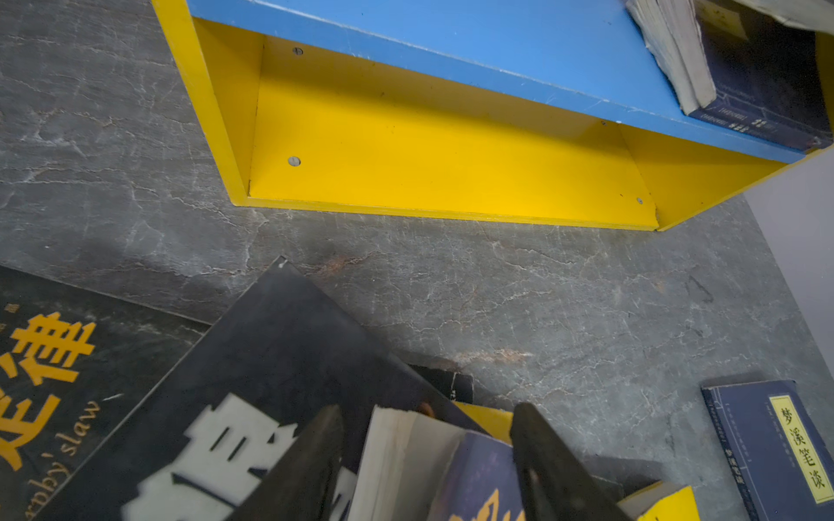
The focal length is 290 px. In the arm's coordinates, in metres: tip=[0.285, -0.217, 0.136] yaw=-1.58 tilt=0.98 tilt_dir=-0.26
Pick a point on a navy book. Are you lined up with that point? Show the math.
Navy book: at (769, 103)
Spot straight below the gripper: (377, 422)
Error right in the picture ≈ 0.280 m
Error up in the picture ≈ 0.211 m
Picture right, in the arm's axes = (cos(yaw), sin(yaw)) = (cos(-1.58), sin(-1.58)) = (-0.009, -1.000)
Picture up, in the arm's axes = (-sin(yaw), cos(yaw)) = (1.000, -0.009)
Move = error right × picture right + error up × picture up = 0.280 × (-0.009, -1.000) + 0.211 × (1.000, -0.009) = (0.208, -0.282) m
Target = tip + move = (0.285, -0.217) + (0.208, -0.282) = (0.493, -0.499) m
Distance to move = √(0.208² + (-0.282)²) = 0.350 m
Lined up (within 0.02 m)? 0.350 ≥ 0.02, so no
